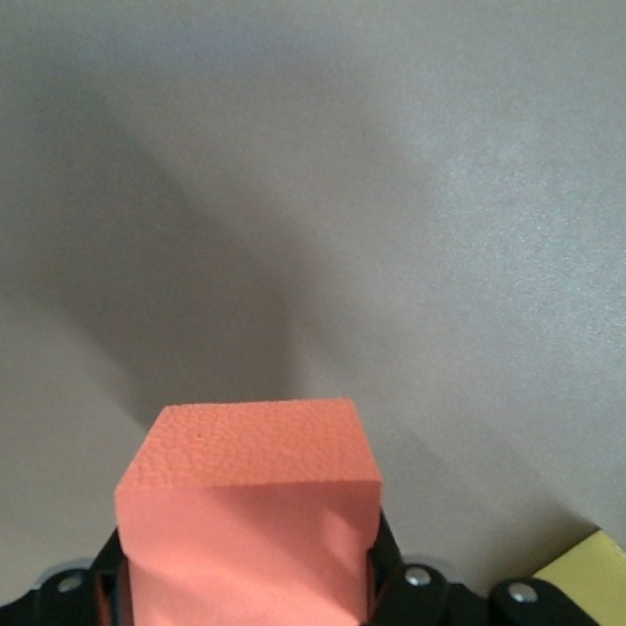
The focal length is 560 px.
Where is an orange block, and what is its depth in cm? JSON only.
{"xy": [250, 501], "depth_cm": 12.6}
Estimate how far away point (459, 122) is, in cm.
19.5
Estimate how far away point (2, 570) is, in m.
0.282
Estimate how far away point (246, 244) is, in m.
0.217
